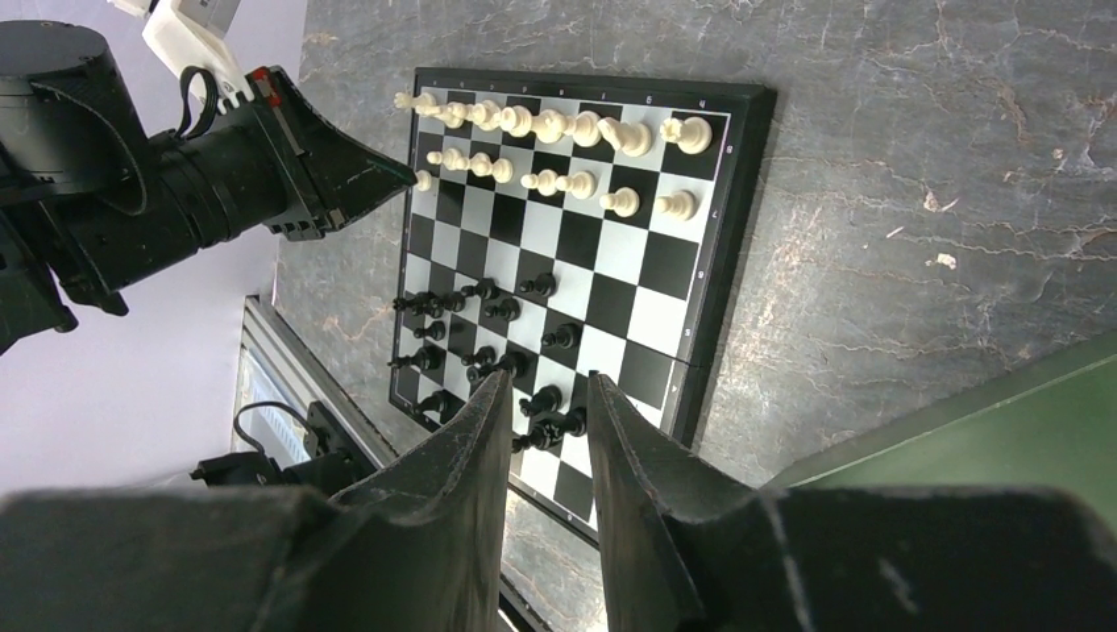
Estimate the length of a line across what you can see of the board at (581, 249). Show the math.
True size ≈ 20.2 cm
Edge pixels: (569, 408), (595, 76)
Apparent size = √((595 - 569)² + (408 - 76)²) = 333 px
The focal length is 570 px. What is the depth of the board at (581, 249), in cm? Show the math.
Depth = focal length × true size / apparent size = 570 × 20.2 / 333 = 34.6 cm
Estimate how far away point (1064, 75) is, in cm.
20.7
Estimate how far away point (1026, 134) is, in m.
0.216
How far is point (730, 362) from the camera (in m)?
0.307
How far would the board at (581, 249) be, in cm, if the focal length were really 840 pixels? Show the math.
Depth = focal length × true size / apparent size = 840 × 20.2 / 333 = 51.0 cm
